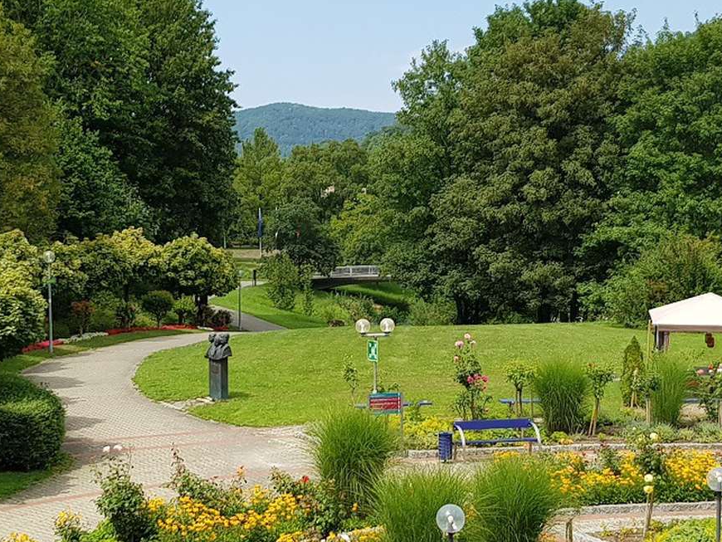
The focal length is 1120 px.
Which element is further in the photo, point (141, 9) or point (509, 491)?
point (141, 9)

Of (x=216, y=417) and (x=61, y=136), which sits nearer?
(x=216, y=417)

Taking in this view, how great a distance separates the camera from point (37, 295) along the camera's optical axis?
21002 millimetres

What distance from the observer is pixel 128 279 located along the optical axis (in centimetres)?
4040

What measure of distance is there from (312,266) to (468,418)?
150 feet

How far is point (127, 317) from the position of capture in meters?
41.8

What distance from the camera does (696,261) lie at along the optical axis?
34330 millimetres

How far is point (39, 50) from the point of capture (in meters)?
43.6

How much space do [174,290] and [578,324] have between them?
15.5 metres

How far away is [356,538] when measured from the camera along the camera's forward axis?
12.9 m

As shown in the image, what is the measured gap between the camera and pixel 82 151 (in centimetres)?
4327

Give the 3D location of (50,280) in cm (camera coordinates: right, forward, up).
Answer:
(-880, 3163, -26)

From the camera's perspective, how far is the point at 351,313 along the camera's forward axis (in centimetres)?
5157

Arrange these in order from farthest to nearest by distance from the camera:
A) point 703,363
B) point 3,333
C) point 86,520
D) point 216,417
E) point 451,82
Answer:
point 451,82, point 703,363, point 216,417, point 3,333, point 86,520

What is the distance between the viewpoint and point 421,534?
37.5ft

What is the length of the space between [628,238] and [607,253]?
2988 millimetres

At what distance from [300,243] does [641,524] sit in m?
59.3

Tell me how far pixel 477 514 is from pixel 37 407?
389 inches

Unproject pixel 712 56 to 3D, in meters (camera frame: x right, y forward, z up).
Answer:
(13.34, 43.21, 8.13)

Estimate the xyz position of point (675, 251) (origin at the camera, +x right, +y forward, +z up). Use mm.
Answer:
(9702, 34687, 575)

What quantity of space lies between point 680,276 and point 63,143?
2319 centimetres

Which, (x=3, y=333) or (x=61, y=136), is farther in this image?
(x=61, y=136)

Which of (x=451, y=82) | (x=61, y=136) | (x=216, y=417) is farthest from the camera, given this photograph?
(x=451, y=82)
